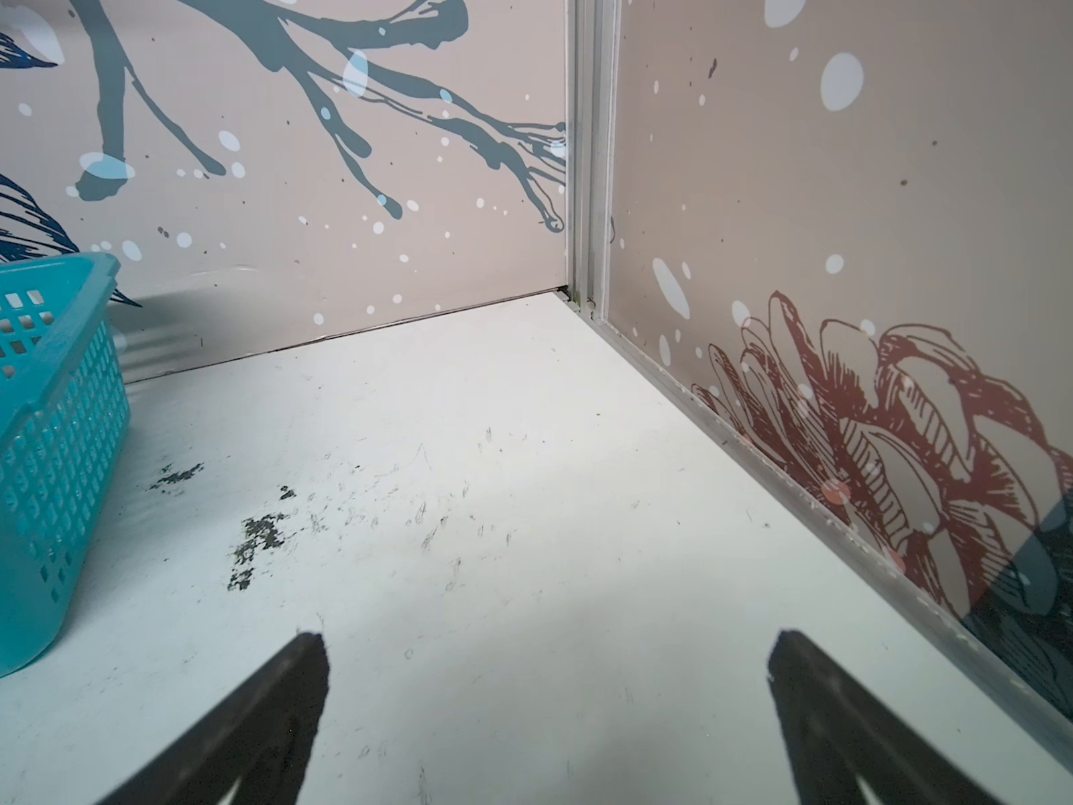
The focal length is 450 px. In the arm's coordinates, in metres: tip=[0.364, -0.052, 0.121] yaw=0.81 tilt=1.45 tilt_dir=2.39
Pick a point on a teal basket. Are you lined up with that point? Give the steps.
Teal basket: at (18, 404)
Spot straight below the gripper: below the image
Error right in the image ≈ -0.209 m
Error up in the image ≈ 0.092 m
Image right, in the arm's axes = (cos(yaw), sin(yaw)) = (cos(0.81), sin(0.81)) = (0.689, 0.724)
Image up, in the arm's axes = (-sin(yaw), cos(yaw)) = (-0.724, 0.689)
Move = error right * image right + error up * image up = -0.209 * (0.689, 0.724) + 0.092 * (-0.724, 0.689) = (-0.211, -0.088) m
New position = tip + move = (0.364, -0.052) + (-0.211, -0.088) = (0.153, -0.140) m
Distance to move = sqrt((-0.211)^2 + (-0.088)^2) = 0.229 m
Lined up (within 0.02 m)? 0.229 >= 0.02, so no
